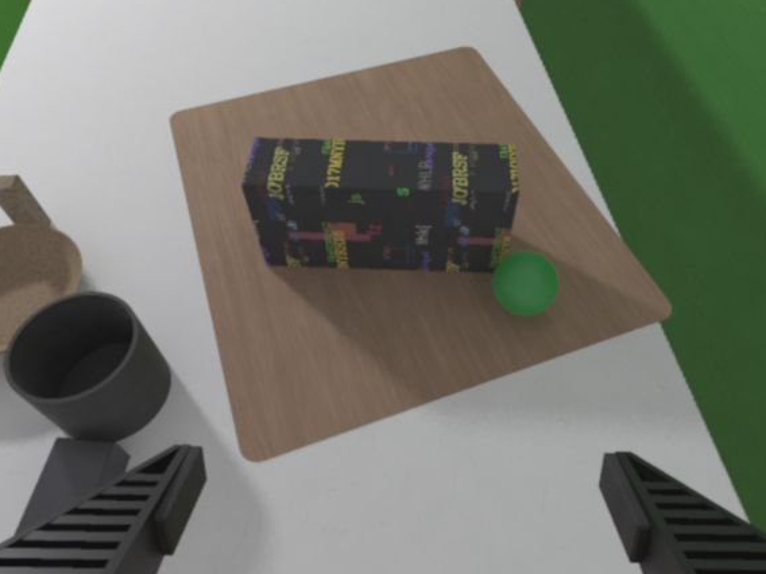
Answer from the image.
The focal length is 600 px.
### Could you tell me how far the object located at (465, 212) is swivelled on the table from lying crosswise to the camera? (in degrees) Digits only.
4

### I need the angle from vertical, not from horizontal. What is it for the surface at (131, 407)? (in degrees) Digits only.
0

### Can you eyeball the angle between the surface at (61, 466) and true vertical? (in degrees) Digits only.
90

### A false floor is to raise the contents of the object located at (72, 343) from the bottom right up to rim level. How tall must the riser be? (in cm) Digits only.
5.5

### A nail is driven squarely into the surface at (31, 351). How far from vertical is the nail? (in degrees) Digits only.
90

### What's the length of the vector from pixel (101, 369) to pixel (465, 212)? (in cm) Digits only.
25.1

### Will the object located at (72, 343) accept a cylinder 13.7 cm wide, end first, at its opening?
no

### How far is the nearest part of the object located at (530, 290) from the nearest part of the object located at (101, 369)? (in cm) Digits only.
21.3

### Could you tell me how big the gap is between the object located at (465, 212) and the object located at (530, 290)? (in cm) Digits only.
0.4

